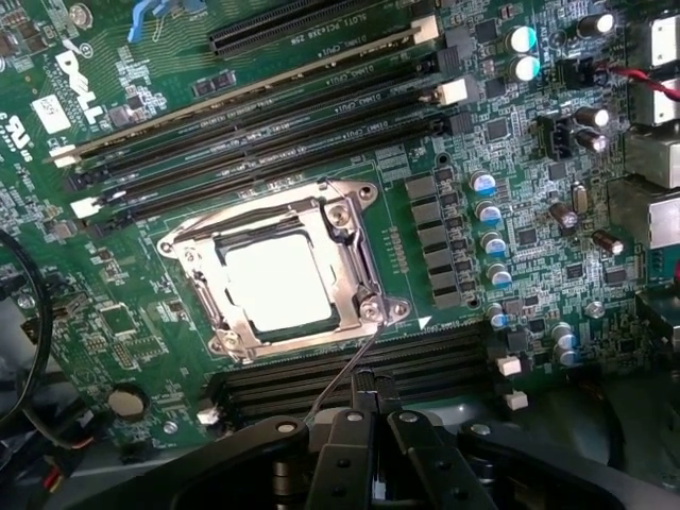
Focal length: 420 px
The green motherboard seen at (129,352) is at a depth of 220 mm.
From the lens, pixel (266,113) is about 159 mm away.
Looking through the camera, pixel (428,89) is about 142 mm away.
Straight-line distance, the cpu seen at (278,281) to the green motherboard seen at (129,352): 101 mm.
